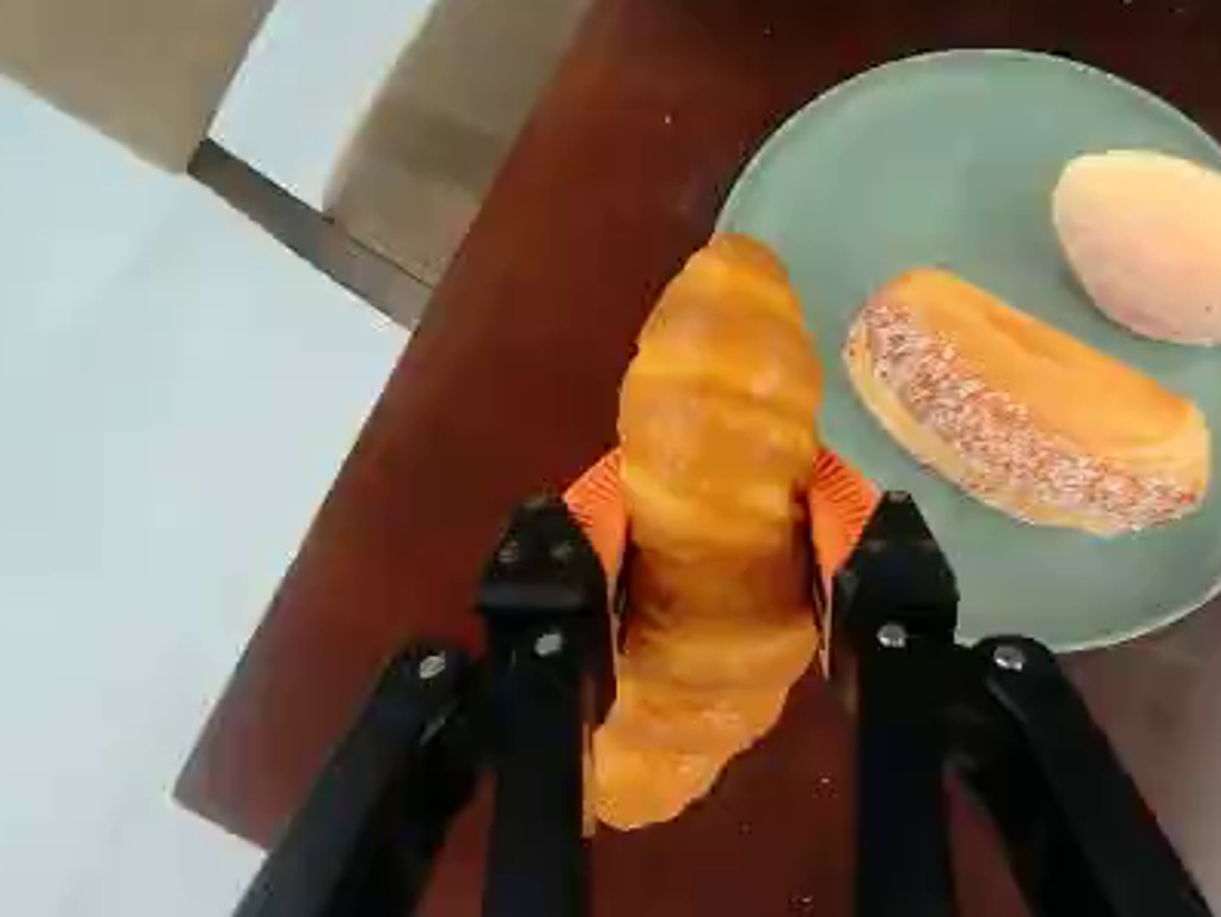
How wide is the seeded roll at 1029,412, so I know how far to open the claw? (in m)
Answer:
0.069 m
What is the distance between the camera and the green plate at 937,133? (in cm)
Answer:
33.4 cm
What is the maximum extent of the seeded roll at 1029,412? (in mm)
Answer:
132 mm
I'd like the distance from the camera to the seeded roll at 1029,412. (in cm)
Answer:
25.3 cm
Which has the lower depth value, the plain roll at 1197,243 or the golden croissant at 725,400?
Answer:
the golden croissant
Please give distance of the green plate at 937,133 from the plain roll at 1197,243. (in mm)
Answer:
117 mm
